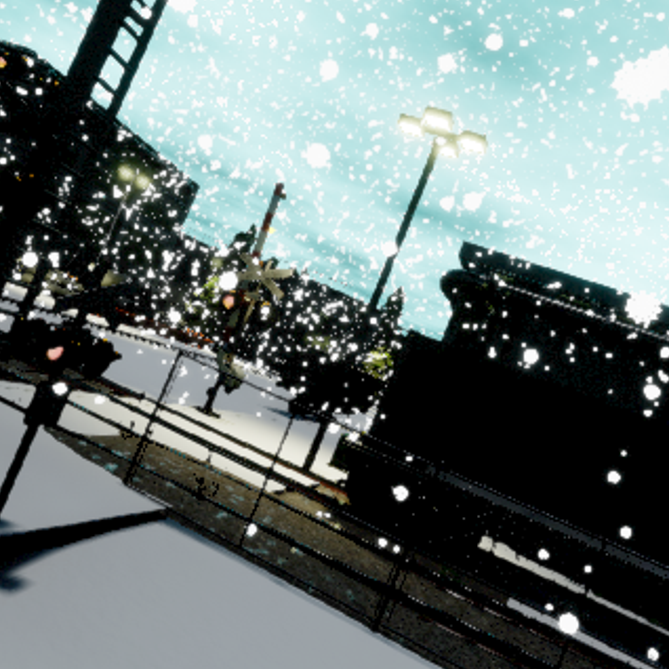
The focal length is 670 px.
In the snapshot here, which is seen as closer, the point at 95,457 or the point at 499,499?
the point at 95,457

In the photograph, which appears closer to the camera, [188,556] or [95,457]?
[188,556]

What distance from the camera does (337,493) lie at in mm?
16486

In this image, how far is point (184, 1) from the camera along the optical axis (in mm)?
3481

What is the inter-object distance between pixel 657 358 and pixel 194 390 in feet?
64.1

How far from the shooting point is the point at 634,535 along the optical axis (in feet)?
41.5

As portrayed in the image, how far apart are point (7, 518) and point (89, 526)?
1107 millimetres

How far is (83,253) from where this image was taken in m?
56.6

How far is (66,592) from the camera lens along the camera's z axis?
666 cm

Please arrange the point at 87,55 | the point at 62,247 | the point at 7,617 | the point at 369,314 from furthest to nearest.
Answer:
1. the point at 62,247
2. the point at 369,314
3. the point at 87,55
4. the point at 7,617

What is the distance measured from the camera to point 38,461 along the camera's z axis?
362 inches

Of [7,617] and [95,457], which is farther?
[95,457]

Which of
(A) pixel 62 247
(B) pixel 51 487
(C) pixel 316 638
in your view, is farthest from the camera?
(A) pixel 62 247

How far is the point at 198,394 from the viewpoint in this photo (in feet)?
90.0

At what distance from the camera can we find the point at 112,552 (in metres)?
7.78

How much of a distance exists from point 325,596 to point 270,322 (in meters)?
12.3

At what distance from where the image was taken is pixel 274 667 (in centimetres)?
660

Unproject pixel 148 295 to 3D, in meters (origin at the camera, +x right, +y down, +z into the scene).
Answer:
(-15.68, -3.33, 56.47)

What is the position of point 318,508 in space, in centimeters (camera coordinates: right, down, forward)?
(-33, 360, 1410)

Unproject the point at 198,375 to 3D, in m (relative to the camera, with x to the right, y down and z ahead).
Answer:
(-7.31, 2.17, 36.19)

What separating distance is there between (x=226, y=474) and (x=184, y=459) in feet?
2.75

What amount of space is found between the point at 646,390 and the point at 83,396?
1208 centimetres

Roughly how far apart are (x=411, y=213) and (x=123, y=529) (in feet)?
39.5
